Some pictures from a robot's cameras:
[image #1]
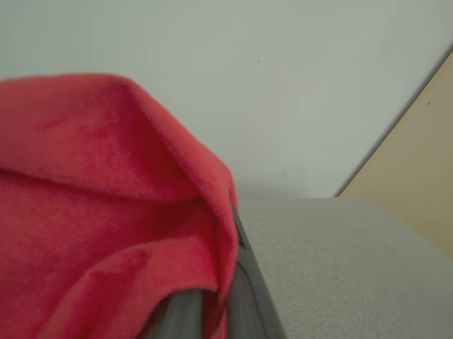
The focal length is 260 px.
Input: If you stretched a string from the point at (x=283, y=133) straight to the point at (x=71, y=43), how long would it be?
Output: about 50.5 cm
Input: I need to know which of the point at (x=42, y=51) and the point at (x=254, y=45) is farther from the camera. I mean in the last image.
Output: the point at (x=254, y=45)
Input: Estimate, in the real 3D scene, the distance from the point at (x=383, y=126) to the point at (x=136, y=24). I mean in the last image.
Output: about 74.0 cm
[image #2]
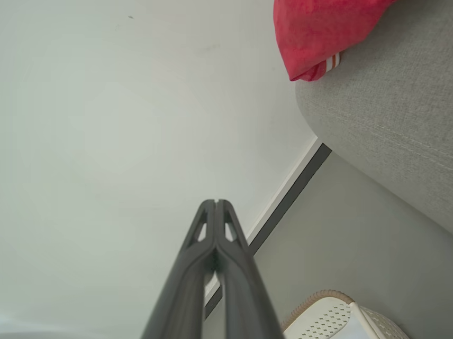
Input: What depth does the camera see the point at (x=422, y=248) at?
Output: about 45.1 cm
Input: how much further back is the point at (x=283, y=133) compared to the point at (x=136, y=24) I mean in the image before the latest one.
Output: about 31.1 cm
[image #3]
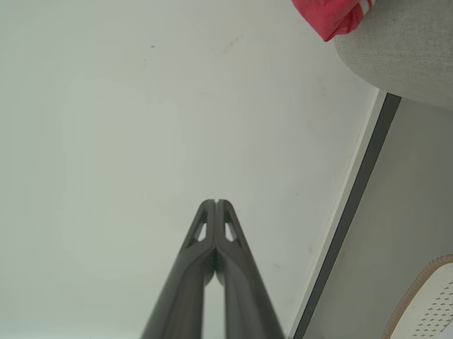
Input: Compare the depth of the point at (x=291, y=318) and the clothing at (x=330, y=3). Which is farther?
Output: the point at (x=291, y=318)
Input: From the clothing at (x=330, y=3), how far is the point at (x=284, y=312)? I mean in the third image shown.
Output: about 103.0 cm
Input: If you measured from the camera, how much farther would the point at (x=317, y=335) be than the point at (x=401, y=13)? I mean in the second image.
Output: about 25.6 cm
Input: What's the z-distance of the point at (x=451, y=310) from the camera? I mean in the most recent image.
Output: about 41.1 cm
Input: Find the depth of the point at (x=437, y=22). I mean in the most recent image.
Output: about 19.0 cm
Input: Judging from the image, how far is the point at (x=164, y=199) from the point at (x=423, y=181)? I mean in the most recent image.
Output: about 62.7 cm
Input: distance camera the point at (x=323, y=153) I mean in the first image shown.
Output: about 81.7 cm
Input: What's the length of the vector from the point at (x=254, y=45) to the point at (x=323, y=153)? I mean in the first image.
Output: about 43.7 cm
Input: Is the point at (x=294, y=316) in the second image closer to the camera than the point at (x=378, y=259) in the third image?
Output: yep
